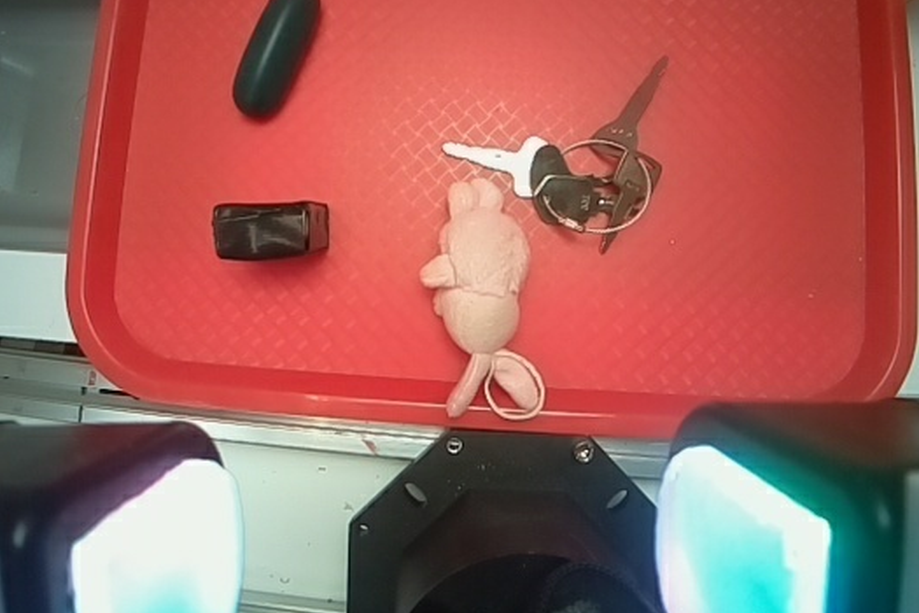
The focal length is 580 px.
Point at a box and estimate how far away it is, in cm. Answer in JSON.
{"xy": [270, 233], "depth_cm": 26.3}
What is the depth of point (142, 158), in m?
0.305
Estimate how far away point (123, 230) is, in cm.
30.2
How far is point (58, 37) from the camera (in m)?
0.330
